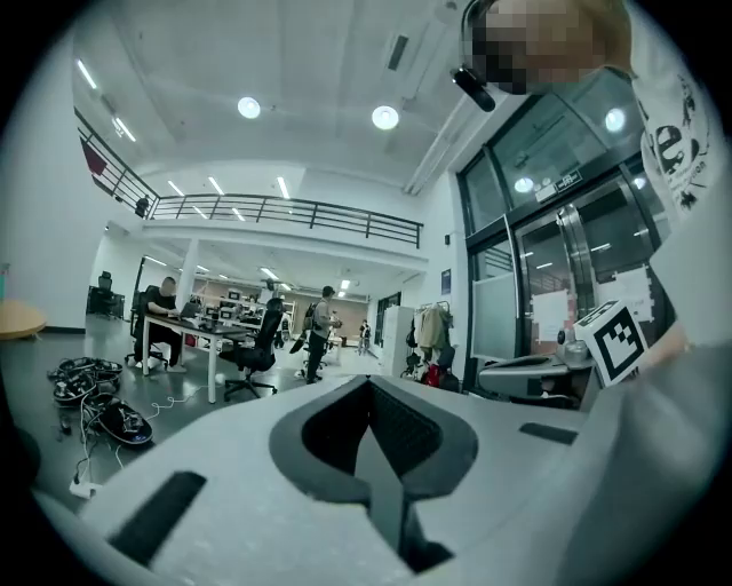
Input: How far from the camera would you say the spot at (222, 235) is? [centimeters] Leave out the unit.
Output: 307.5
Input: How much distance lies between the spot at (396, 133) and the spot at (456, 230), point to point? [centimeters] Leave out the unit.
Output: 290.1
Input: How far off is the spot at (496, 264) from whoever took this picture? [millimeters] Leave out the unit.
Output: 2357
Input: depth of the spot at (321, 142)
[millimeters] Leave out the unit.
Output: 3687
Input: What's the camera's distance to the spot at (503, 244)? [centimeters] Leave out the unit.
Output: 222.4
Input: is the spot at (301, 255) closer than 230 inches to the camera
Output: yes
